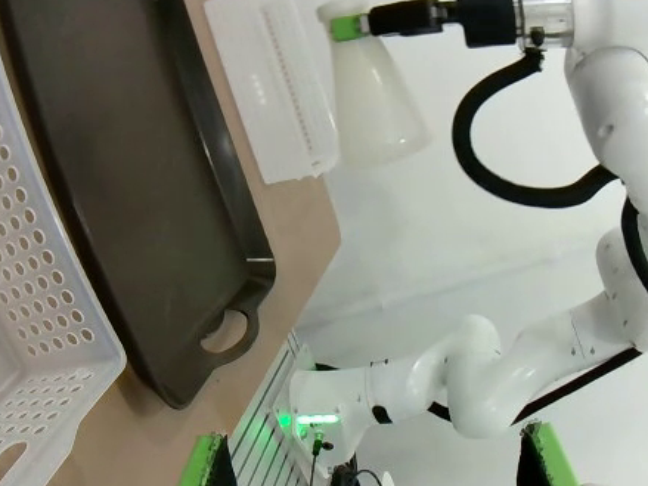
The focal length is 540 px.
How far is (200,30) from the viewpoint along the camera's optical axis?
64.1 centimetres

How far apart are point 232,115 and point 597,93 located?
44.1cm

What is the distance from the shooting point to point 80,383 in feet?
0.83

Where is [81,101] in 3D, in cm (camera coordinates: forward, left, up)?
(39.4, 19.7, 11.7)

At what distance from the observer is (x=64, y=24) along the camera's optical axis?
38.5 centimetres

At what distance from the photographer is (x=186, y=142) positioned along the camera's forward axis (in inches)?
21.70

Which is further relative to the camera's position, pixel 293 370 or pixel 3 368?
pixel 293 370

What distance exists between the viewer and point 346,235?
1.75m

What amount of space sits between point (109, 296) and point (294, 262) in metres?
0.42

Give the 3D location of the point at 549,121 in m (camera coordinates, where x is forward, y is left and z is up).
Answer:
(1.486, -0.674, 0.375)

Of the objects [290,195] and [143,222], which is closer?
[143,222]

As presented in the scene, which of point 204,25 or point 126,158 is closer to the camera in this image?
point 126,158

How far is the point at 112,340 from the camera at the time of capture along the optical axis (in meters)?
0.27

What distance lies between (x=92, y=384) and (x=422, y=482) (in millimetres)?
2036

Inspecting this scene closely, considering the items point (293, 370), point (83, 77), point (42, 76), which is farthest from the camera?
point (293, 370)

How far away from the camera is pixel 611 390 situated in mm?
1716

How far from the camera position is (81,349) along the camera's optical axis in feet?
0.89

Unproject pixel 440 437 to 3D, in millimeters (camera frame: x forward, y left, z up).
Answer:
(1912, -442, -742)

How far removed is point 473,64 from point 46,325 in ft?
4.72

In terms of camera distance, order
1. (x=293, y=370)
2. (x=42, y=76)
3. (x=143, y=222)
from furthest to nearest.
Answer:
(x=293, y=370) > (x=143, y=222) > (x=42, y=76)

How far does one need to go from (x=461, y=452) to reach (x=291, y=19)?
170.5cm

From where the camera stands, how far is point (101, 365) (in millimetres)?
264

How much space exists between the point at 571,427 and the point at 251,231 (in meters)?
1.72
